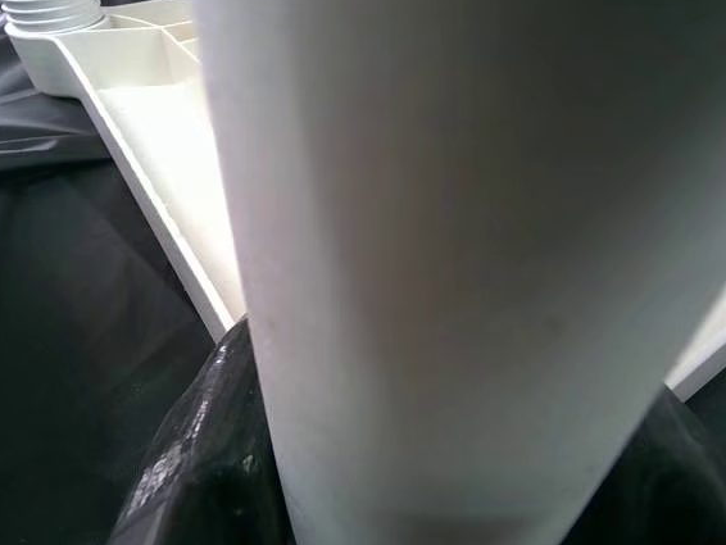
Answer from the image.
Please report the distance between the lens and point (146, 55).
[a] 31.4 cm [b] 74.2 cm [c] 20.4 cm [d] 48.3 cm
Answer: [a] 31.4 cm
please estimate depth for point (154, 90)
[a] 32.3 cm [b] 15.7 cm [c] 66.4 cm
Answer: [a] 32.3 cm
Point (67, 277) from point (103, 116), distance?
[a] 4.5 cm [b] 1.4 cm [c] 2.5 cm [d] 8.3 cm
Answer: [d] 8.3 cm
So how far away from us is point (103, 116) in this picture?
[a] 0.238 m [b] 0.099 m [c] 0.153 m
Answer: [a] 0.238 m
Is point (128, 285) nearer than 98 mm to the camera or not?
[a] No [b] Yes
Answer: [a] No
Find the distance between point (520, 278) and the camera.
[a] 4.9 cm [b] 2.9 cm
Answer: [a] 4.9 cm
